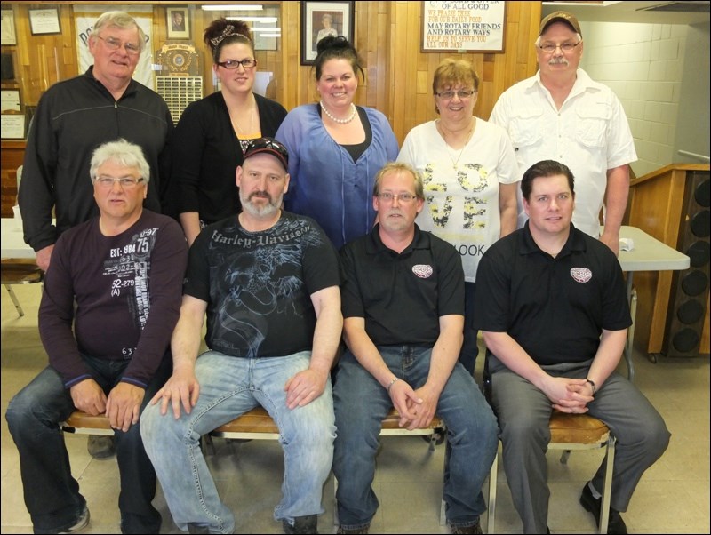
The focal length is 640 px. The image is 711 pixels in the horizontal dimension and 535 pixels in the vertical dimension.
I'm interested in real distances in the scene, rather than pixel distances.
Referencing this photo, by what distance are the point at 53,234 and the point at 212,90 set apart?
87.3 inches

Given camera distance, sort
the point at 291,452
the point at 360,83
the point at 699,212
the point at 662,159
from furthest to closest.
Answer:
the point at 662,159 > the point at 360,83 > the point at 699,212 > the point at 291,452

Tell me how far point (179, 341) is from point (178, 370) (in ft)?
0.36

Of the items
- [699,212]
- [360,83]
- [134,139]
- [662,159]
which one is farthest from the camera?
[662,159]

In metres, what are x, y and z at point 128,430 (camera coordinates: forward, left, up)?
(1.96, 0.70, -0.50)

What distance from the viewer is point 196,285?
2154 millimetres

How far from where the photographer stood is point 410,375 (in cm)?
215

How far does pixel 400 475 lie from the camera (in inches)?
97.0

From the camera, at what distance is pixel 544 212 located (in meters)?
2.13

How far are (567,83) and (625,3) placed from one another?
2075 millimetres

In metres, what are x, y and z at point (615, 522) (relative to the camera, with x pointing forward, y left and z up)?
(2.13, -0.87, -0.85)

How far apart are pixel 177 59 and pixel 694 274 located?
3481mm

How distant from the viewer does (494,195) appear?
2.40m

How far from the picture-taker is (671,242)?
3.39 meters

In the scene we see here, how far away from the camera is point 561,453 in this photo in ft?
8.63

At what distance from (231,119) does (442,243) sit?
3.19 feet

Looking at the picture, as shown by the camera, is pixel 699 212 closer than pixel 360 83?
Yes

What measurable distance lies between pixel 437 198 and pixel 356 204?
0.31m

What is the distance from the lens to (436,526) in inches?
85.1

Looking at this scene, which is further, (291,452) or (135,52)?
(135,52)

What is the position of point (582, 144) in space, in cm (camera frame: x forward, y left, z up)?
(251, -90, 49)

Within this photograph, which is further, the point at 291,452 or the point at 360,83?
the point at 360,83

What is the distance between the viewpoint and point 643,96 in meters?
5.05
